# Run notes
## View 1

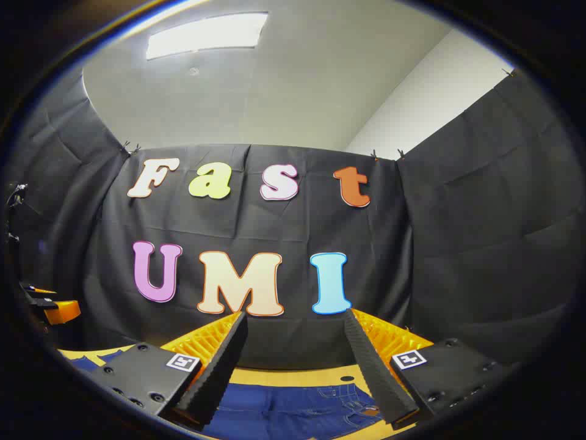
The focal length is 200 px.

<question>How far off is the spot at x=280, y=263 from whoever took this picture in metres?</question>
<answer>That's 0.696 meters.</answer>
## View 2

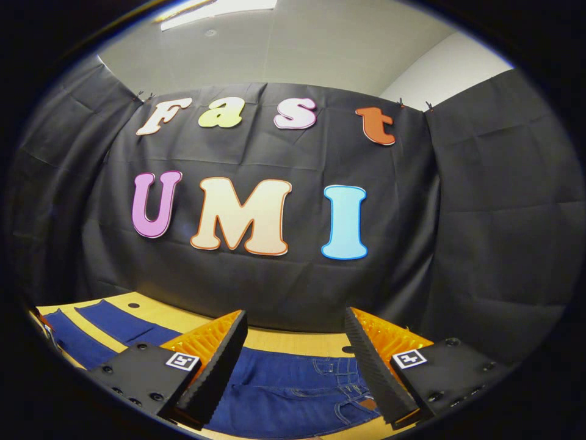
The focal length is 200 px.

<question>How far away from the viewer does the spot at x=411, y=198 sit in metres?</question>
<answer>It's about 0.640 meters away.</answer>
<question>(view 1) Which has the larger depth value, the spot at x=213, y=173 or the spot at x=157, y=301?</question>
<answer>Probably the spot at x=213, y=173.</answer>
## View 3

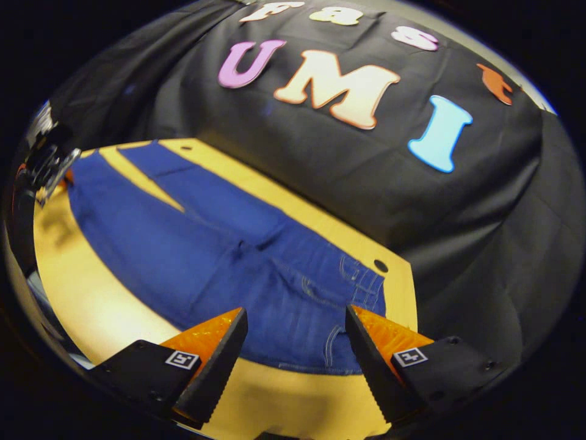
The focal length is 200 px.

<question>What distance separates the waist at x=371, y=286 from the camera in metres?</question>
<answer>About 0.392 meters from the camera.</answer>
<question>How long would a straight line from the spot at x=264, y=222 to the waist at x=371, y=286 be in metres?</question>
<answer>I get 0.292 meters.</answer>
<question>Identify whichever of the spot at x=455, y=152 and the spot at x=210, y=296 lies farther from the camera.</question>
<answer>The spot at x=455, y=152 is further.</answer>
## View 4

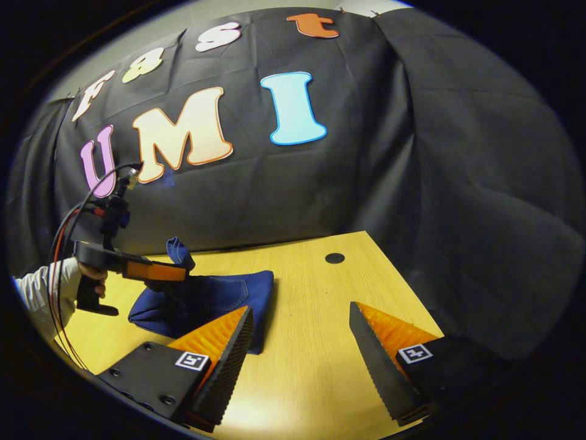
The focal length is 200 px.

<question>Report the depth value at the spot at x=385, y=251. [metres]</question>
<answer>About 0.695 meters.</answer>
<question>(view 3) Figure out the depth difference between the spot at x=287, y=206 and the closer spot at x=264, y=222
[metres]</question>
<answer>Something like 0.144 meters.</answer>
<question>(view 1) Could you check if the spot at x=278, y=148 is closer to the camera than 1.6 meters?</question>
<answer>yes</answer>
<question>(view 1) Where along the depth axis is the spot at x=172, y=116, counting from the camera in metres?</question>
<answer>1.474 meters, roughly.</answer>
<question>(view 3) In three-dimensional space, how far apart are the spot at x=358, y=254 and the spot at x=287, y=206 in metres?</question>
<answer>I get 0.257 meters.</answer>
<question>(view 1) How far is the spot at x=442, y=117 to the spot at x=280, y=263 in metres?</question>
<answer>That's roughly 1.397 meters.</answer>
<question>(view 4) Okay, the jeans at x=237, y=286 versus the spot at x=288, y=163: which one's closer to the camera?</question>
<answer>The jeans at x=237, y=286 are the nearer one.</answer>
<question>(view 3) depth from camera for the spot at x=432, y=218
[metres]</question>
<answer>The depth is 0.518 meters.</answer>
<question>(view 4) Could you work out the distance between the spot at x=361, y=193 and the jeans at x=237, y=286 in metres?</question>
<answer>Just about 0.491 meters.</answer>
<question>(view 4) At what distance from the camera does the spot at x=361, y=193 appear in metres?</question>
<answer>I'd say 0.607 meters.</answer>
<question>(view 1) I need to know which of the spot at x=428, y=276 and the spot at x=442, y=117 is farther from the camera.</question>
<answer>Farther: the spot at x=442, y=117</answer>
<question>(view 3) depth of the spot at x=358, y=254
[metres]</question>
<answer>0.528 meters.</answer>
